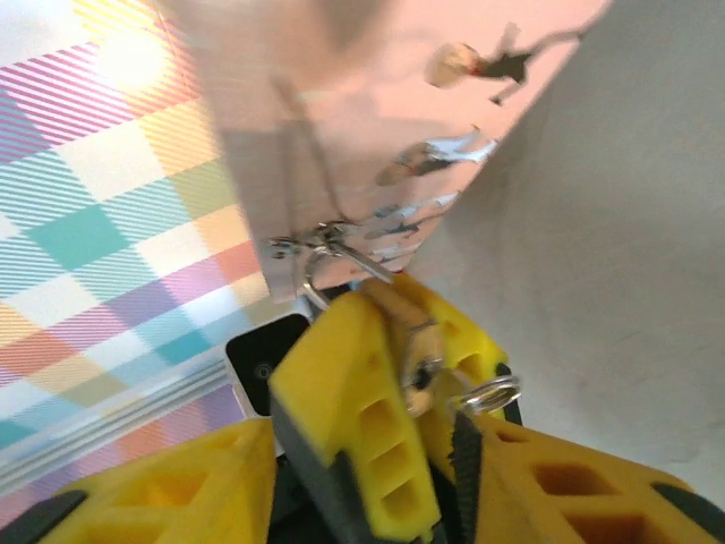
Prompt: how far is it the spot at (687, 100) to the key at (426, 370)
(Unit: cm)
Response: I'd say 10.2 cm.

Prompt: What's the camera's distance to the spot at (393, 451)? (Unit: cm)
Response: Depth: 11.1 cm.

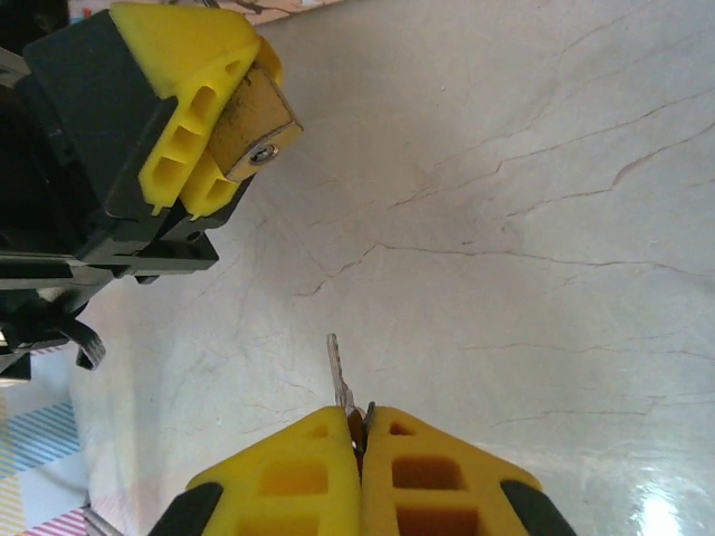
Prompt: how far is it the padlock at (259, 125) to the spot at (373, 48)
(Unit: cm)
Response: I'd say 6.9 cm.

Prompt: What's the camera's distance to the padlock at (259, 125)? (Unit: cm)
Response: Depth: 13.5 cm.

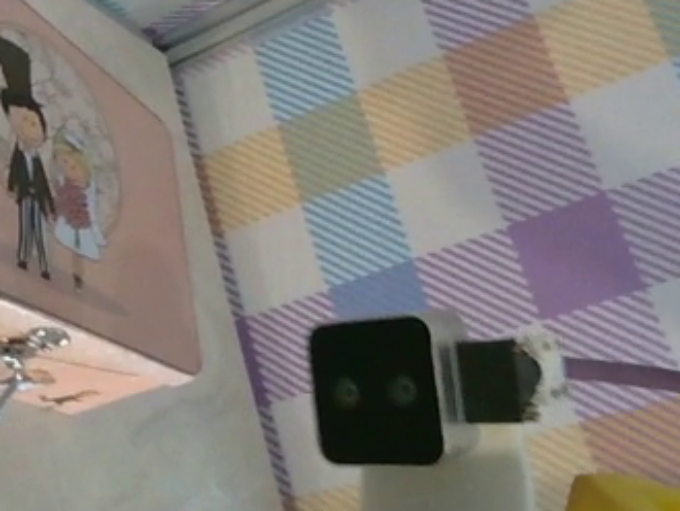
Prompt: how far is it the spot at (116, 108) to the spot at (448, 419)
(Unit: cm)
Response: I'd say 31.6 cm.

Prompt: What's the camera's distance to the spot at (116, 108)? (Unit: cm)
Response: Depth: 46.2 cm.

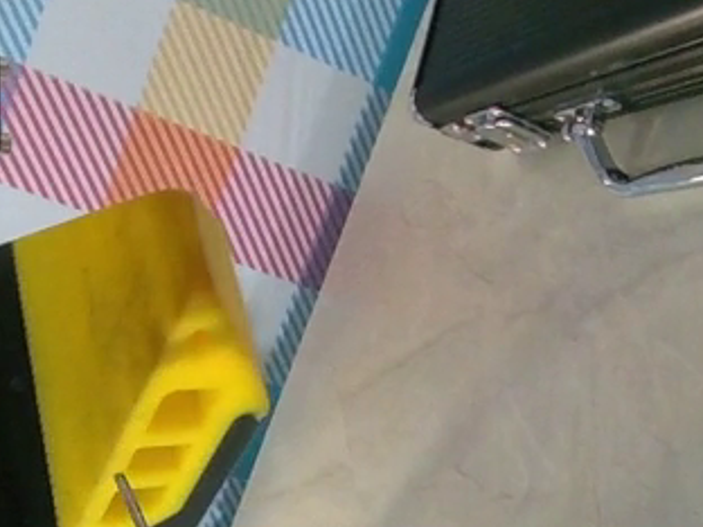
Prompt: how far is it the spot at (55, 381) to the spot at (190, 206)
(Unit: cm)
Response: I'd say 4.9 cm.

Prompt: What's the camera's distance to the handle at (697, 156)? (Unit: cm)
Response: Depth: 38.8 cm.

